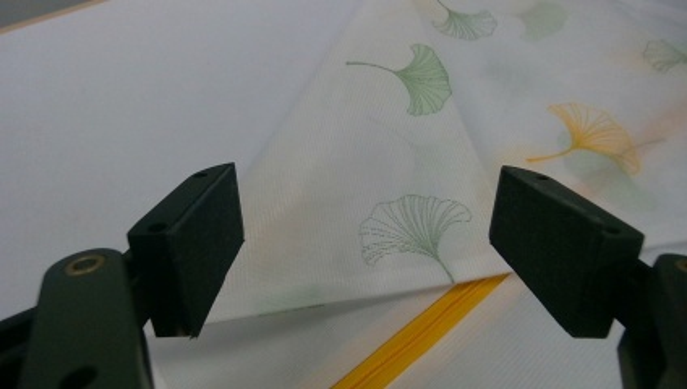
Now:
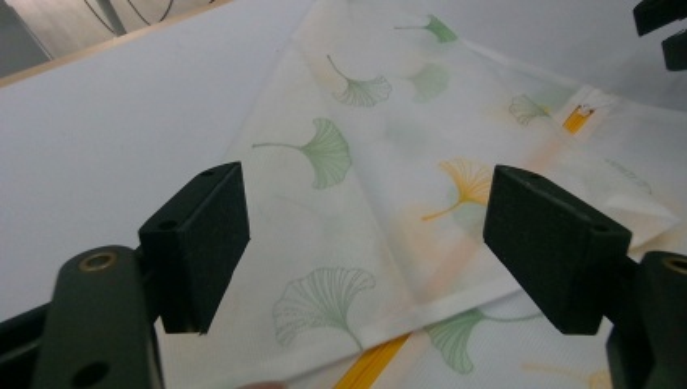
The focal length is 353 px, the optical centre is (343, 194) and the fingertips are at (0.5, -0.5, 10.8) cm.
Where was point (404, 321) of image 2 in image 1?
[501, 261]
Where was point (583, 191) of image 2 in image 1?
out of view
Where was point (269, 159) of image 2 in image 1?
[363, 79]
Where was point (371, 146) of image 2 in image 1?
[472, 81]
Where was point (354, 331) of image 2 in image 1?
[445, 262]
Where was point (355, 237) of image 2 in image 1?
[451, 168]
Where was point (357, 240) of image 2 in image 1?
[453, 172]
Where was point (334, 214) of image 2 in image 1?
[429, 143]
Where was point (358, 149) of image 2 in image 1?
[458, 81]
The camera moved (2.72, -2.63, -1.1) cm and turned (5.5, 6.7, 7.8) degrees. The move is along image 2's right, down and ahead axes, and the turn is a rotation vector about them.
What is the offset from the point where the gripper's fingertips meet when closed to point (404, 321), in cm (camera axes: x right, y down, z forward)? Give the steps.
Same point in image 1: (501, 261)
Lens distortion: small
Corrected for the turn = (501, 261) rotated by (-5.5, -6.7, -7.8) degrees = (466, 274)
Shift in x = 466 − 404 = 62 px
Pixels from centre = 466 − 343 = 123 px
Depth = (focal length × move right − pixels from centre × move ahead) ÷ shift = (353 × 2.72 − 123 × (-1.1)) ÷ 62 = (960.16 − (-135.3)) ÷ 62 = 1095.46 ÷ 62 = 17.7 cm
Right of the camera = (x − centre x) × depth ÷ focal length = (404 − 343) × 17.7 ÷ 353 = 3.1 cm
Down from the camera = (y − centre y) × depth ÷ focal length = (321 − 194) × 17.7 ÷ 353 = 6.4 cm
Offset = (right, down, depth) − fingertips = (3.1, 6.4, 17.7) − (0.5, -0.5, 10.8) = (2.6, 6.9, 6.9) cm
Would the fingertips close on that exact spot? no
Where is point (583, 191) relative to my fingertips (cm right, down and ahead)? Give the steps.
Same point in image 1: out of view, so can't triangulate
Depth ≈ 22.3 cm
Right of the camera = (x − centre x) × depth ÷ focal length = (583 − 343) × 22.3 ÷ 353 = 15.2 cm
Down from the camera = (y − centre y) × depth ÷ focal length = (191 − 194) × 22.3 ÷ 353 = -0.2 cm
Offset = (right, down, depth) − fingertips = (15.2, -0.2, 22.3) − (0.5, -0.5, 10.8) = (14.7, 0.3, 11.5) cm
Would the fingertips close on that exact spot? no
